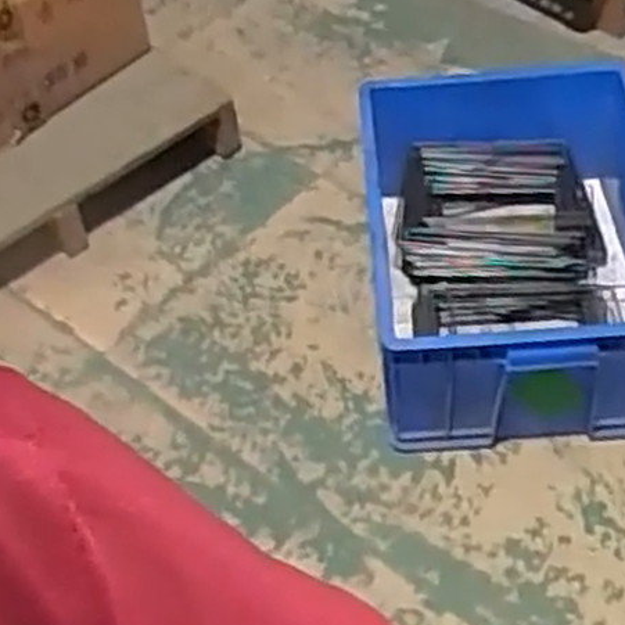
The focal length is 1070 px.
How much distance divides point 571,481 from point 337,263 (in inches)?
19.55

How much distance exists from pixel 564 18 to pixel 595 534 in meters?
1.148

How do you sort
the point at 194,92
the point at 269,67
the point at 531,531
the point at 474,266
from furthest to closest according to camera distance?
the point at 269,67 → the point at 194,92 → the point at 474,266 → the point at 531,531

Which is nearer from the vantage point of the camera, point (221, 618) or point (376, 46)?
point (221, 618)

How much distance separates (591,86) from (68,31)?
32.19 inches

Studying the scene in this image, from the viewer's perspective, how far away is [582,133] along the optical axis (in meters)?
1.635

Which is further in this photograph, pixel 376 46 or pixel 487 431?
pixel 376 46

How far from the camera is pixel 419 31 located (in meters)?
2.055

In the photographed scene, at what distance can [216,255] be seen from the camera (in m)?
1.726

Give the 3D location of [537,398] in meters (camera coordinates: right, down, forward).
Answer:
(0.285, 0.108, 1.362)

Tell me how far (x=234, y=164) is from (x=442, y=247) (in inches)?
17.60

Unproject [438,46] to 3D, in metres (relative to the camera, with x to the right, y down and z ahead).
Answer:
(0.236, -0.498, 1.968)

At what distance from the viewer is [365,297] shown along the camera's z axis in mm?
1611

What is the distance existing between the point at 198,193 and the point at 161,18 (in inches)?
21.93

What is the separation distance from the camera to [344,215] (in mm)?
1795

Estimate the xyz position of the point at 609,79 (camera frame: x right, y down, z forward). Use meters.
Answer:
(0.448, -0.352, 1.586)

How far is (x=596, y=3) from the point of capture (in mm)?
2045

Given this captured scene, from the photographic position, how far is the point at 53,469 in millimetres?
225

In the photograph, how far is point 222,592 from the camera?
26.4cm

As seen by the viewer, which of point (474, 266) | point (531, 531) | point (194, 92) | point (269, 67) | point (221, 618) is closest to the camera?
point (221, 618)

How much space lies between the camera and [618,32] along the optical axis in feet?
6.770

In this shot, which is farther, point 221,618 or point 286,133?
point 286,133

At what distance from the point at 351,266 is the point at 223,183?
1.000ft
